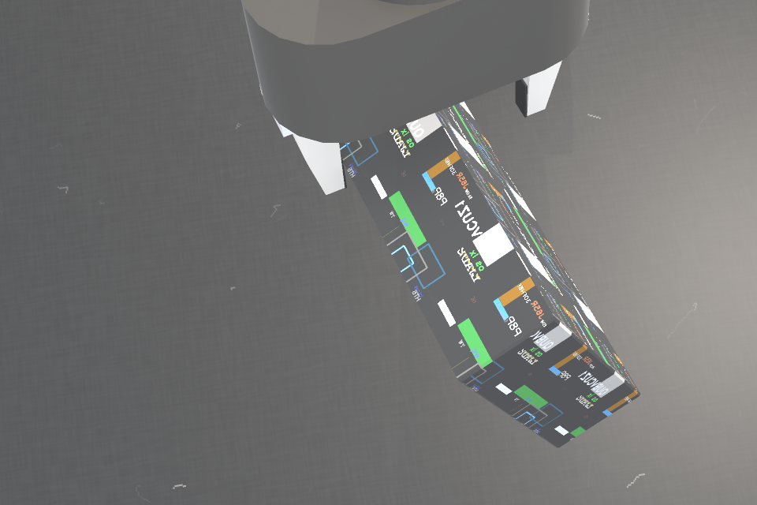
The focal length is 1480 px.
The box seen at (487,275) sits 19in from the camera.
The spot at pixel (588,157) sits 29in from the camera.
The spot at pixel (544,80) sits 21in from the camera.
